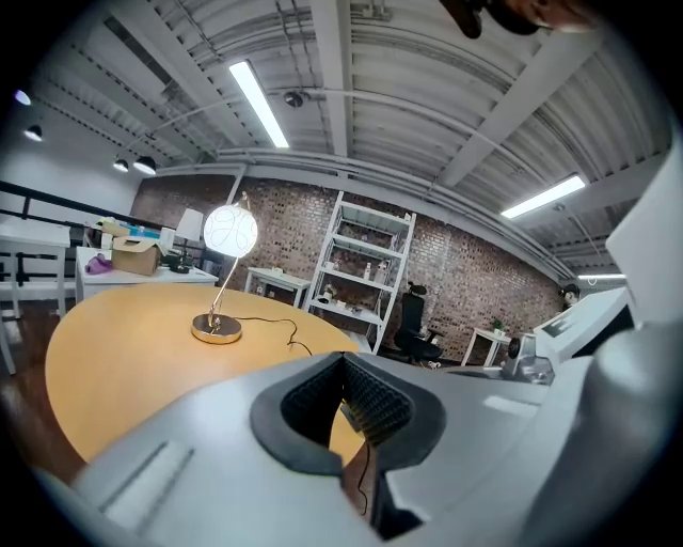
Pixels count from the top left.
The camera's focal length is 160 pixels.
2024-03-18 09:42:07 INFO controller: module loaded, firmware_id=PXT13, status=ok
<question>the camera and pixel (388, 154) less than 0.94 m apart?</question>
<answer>no</answer>
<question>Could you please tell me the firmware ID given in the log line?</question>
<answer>The firmware ID is PXT13.</answer>
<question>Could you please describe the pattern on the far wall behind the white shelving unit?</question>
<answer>The wall has a brick pattern in mixed brown and reddish tones with lighter patches.</answer>
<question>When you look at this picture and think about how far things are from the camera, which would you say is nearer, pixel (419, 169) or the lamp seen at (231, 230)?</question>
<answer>lamp seen at (231, 230)</answer>
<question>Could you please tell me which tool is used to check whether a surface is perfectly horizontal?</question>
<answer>A spirit level</answer>
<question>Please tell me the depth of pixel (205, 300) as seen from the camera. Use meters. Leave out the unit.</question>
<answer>0.58</answer>
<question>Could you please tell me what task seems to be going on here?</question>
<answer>A robot gripper with its jaws open appears to be positioned at a round table with a lit lamp on it, though the exact task isn't clear.</answer>
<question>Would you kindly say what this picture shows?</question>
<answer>It shows a wide-angle view past a grey gripper of a workspace with a lit lamp on a round yellowish table, white shelves, a black office chair and a brick wall.</answer>
